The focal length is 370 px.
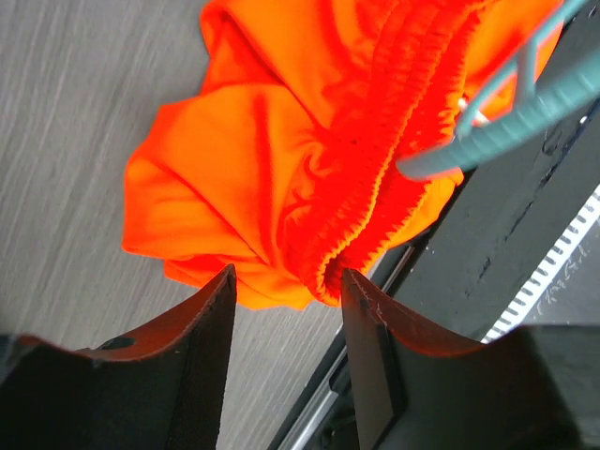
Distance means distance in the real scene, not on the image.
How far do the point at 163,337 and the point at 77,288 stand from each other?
0.242m

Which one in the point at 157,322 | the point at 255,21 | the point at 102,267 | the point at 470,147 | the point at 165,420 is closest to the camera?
the point at 165,420

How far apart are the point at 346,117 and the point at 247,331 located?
0.617 feet

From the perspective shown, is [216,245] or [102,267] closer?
[216,245]

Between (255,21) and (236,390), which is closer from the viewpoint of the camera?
(255,21)

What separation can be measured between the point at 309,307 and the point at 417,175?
0.566ft

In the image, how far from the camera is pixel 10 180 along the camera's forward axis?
9.75 inches

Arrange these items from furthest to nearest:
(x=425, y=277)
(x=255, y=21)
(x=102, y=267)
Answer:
(x=425, y=277), (x=102, y=267), (x=255, y=21)

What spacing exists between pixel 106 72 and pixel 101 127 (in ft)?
0.115

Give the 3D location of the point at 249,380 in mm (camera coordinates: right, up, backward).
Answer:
(-44, -133, -319)

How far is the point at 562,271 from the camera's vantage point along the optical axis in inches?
12.87

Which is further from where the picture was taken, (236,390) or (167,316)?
(236,390)

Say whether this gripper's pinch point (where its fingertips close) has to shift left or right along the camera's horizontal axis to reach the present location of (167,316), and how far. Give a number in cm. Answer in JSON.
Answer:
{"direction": "left", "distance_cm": 3.1}

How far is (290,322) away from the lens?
0.308m

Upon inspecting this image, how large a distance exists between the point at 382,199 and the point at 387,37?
0.087 m

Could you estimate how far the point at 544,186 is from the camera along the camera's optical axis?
300 mm

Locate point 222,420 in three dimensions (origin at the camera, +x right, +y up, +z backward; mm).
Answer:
(-70, -174, -328)

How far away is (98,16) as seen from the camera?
0.747ft

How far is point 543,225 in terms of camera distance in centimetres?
31.1

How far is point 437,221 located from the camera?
303 mm

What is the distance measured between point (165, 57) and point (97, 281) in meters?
0.169

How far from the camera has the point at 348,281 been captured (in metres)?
0.130

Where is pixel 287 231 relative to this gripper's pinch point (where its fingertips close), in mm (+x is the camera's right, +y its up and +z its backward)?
(-5, 16, -76)

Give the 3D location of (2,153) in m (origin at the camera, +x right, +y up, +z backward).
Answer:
(-0.199, 0.049, -0.242)

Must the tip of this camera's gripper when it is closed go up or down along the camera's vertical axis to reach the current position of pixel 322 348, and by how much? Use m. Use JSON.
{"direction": "down", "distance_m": 0.087}

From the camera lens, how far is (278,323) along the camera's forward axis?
0.307m

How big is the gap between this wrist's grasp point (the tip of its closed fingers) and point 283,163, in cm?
8.8
